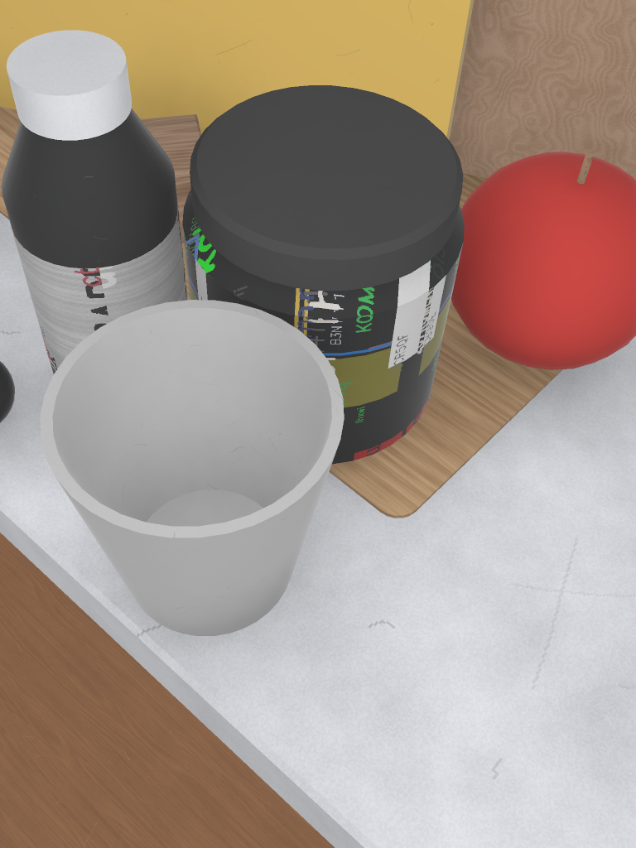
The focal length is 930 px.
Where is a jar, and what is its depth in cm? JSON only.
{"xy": [334, 239], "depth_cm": 24.0}
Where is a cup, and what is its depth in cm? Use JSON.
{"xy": [195, 455], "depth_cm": 29.0}
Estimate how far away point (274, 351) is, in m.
0.25
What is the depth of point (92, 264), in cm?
26.2
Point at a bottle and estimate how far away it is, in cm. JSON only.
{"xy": [87, 190], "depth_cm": 24.8}
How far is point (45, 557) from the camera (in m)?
0.30
